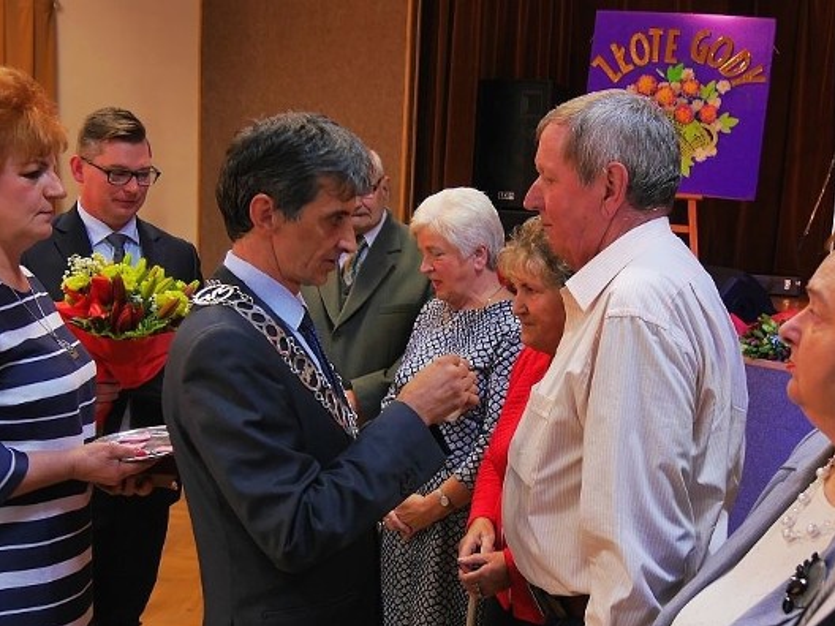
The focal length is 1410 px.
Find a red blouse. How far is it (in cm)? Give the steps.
Pixel: (498, 471)
Opposite edges: (505, 607), (524, 348)
Size in pixels = sqrt((524 - 505)**2 + (607 - 348)**2) = 260 px
Actual size ~ 60.5 cm
Depth = focal length * actual size / size in pixels = 1410 * 60.5 / 260 = 328.1 cm
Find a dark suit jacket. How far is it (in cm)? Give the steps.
Pixel: (157, 255)
Opposite edges: (75, 207), (176, 498)
Size in pixels = sqrt((176 - 75)**2 + (498 - 207)**2) = 308 px
Actual size ~ 86.4 cm
Depth = focal length * actual size / size in pixels = 1410 * 86.4 / 308 = 395.5 cm
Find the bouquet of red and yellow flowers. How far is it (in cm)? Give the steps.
Pixel: (124, 315)
Opposite edges: (78, 256), (163, 365)
Size in pixels = sqrt((163 - 78)**2 + (365 - 256)**2) = 138 px
Actual size ~ 31.7 cm
Depth = focal length * actual size / size in pixels = 1410 * 31.7 / 138 = 323.9 cm
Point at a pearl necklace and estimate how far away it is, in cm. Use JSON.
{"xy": [805, 500], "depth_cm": 231.8}
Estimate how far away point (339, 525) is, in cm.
253.3
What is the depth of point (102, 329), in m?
3.185
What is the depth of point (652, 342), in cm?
251.0
